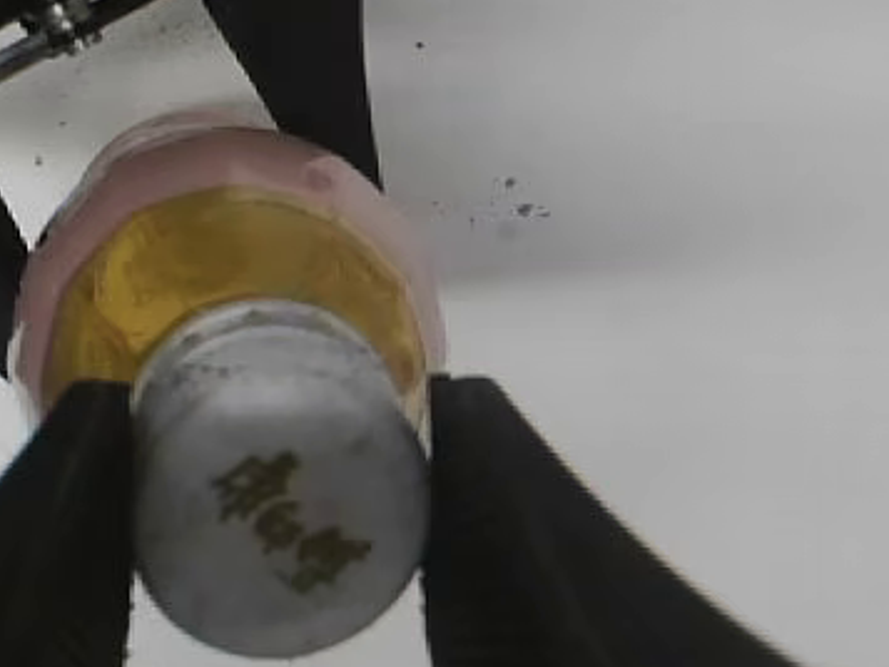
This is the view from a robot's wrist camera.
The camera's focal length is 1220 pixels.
[request] If rows were numbered upward starting from the bottom edge, which of the bottle @ <222, 267> or the white-grey cap @ <282, 471> would be in a higher-numbered row?
A) the bottle
B) the white-grey cap
[reply] A)
[request] To centre the white-grey cap @ <282, 471>, which direction would be productive to pan, left or right?
A) left
B) right
[reply] A)
[request] Ranking the objects by how close they appear to the image's bottom edge, closest first, does the bottle @ <222, 267> rank above the white-grey cap @ <282, 471>?
A) yes
B) no
[reply] B)
[request] Which way should the wrist camera pan, left or right, to push the white-grey cap @ <282, 471> out of the image soonest?
A) left
B) right
[reply] B)
